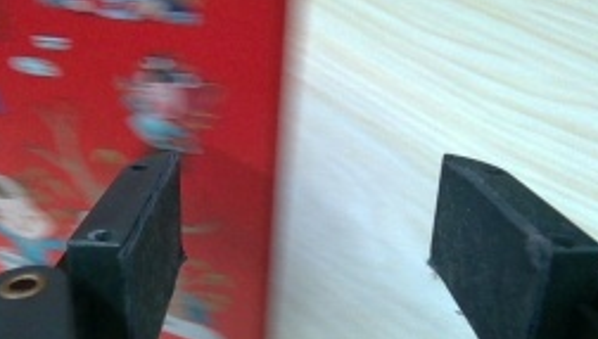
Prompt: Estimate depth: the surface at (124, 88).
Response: 11.4 centimeters

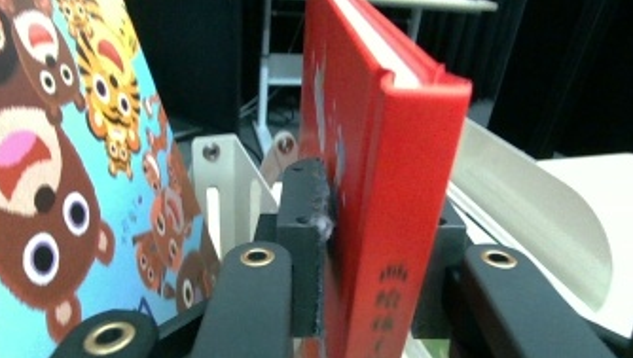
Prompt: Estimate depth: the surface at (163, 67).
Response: 177.7 centimeters

